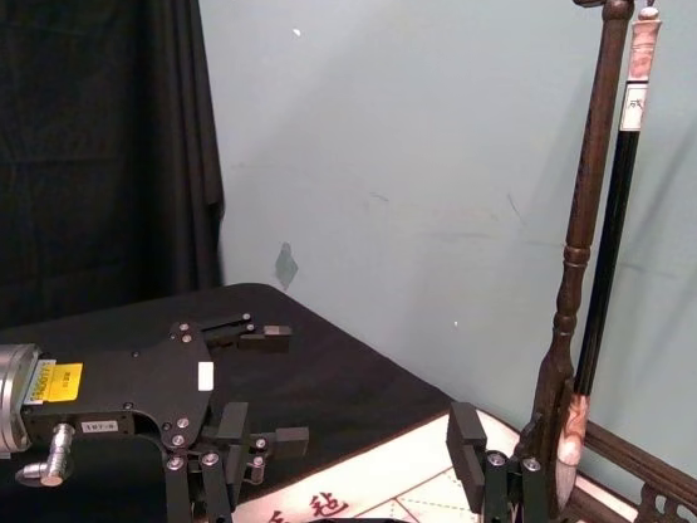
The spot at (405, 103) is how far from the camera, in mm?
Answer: 521 millimetres
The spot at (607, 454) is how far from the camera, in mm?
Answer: 285 millimetres
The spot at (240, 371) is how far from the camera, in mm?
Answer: 519 millimetres
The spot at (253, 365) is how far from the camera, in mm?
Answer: 532 millimetres
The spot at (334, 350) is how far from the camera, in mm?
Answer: 564 millimetres
